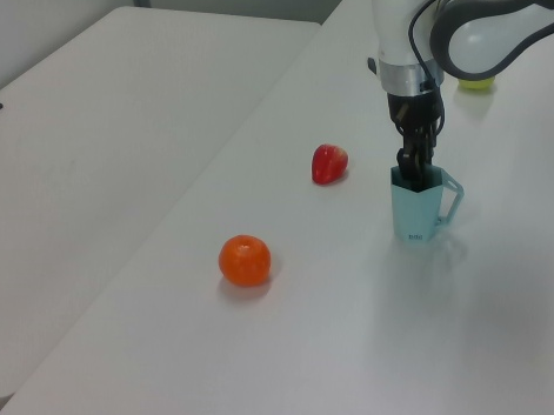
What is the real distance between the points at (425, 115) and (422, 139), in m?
0.05
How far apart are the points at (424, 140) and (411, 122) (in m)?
0.04
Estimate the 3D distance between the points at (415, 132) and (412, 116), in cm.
2.5
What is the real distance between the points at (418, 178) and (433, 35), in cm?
25.0
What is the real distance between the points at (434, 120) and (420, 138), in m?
0.04
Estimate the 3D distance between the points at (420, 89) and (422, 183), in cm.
16.9
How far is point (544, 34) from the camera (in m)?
0.82
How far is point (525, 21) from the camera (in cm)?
80.6
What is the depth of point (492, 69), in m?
0.84
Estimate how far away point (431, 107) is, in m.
0.99
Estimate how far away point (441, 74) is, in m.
0.97
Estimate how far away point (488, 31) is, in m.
0.81
